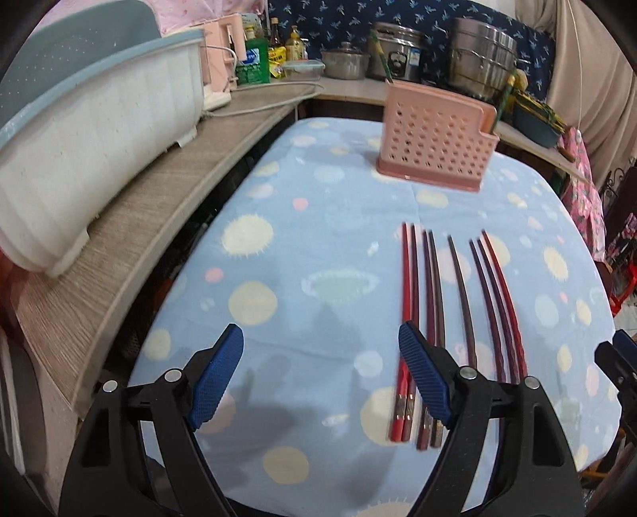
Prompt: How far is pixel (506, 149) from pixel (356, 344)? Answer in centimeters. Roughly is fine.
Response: About 86 cm.

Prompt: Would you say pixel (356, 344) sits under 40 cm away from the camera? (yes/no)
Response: Yes

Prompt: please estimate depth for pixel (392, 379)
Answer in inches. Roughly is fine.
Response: It's roughly 7 in from the lens.

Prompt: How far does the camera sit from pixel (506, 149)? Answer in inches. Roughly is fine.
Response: Depth: 24 in.

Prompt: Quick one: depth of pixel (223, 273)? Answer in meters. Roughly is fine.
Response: Around 0.25 m.

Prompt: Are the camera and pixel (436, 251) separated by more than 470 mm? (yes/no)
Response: No

